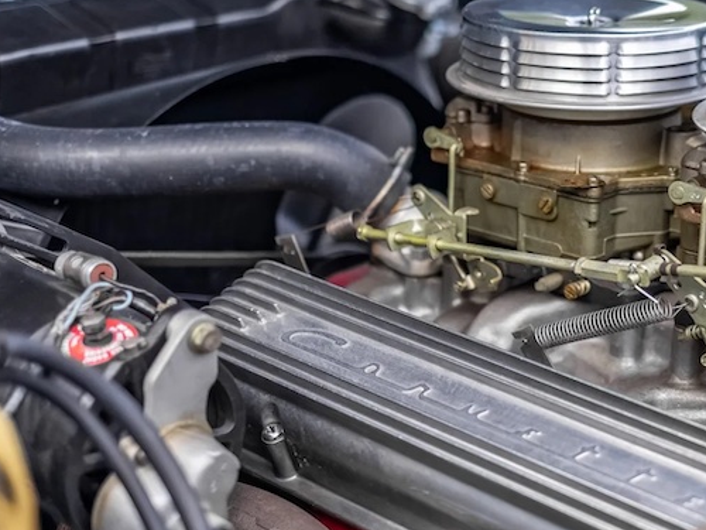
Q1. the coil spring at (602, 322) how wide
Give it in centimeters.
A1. 1.4cm.

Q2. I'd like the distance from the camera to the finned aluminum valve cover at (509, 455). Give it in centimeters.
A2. 93.9cm.

